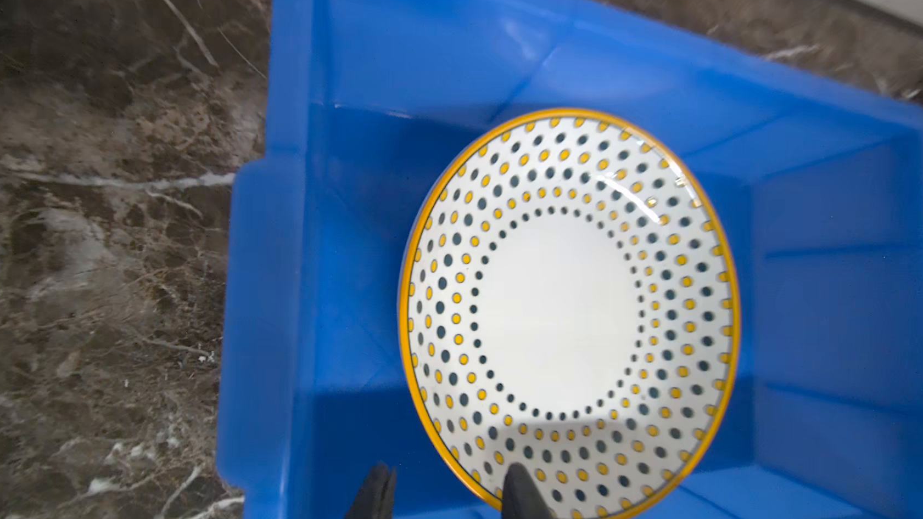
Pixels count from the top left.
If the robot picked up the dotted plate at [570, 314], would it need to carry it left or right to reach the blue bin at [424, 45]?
left

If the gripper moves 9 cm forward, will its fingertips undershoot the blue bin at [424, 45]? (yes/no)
yes

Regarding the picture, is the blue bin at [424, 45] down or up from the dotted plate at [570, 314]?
up

